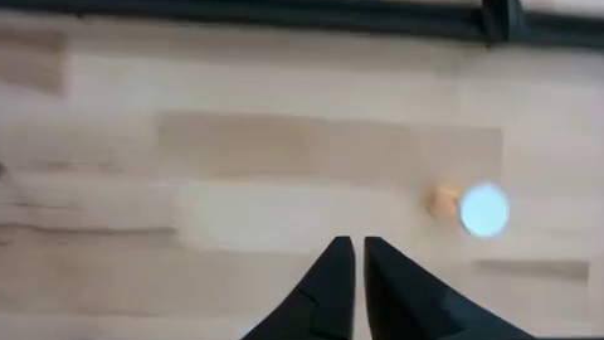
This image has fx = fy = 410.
| small orange bottle pixel | (480, 210) |
